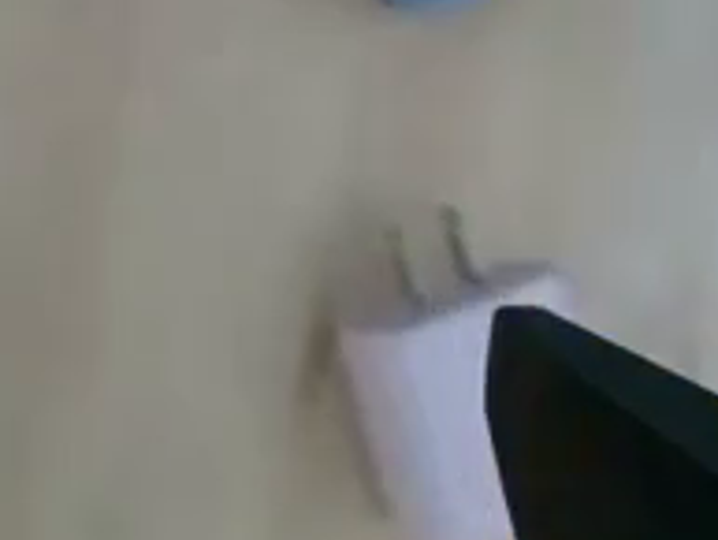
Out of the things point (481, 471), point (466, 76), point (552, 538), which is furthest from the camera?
point (466, 76)

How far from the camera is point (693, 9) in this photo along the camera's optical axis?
283 mm

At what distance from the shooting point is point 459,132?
0.840ft

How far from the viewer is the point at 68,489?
22.0cm

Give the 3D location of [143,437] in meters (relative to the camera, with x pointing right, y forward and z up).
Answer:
(-0.041, 0.226, -0.031)

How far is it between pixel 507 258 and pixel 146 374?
81 mm

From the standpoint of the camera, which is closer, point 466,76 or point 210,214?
point 210,214

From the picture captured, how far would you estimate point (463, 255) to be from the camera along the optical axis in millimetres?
257

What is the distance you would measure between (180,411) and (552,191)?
0.306ft

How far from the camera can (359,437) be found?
0.812 ft

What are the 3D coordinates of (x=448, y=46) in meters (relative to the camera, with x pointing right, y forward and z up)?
(0.017, 0.254, 0.046)

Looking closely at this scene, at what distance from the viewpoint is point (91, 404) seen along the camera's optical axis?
22.1cm

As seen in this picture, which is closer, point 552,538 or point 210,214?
point 552,538

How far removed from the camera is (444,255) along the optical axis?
0.255 metres

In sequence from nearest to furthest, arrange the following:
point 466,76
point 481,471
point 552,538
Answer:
point 552,538 < point 481,471 < point 466,76

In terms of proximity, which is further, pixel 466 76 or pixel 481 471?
pixel 466 76

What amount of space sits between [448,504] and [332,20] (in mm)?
94

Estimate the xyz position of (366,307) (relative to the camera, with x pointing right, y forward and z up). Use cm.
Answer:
(0.0, 24.7, -0.7)

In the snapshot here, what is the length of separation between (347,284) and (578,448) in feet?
0.499

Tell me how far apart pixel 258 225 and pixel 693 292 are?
0.342 feet

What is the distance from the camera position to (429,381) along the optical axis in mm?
224

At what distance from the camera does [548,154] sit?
26.6cm
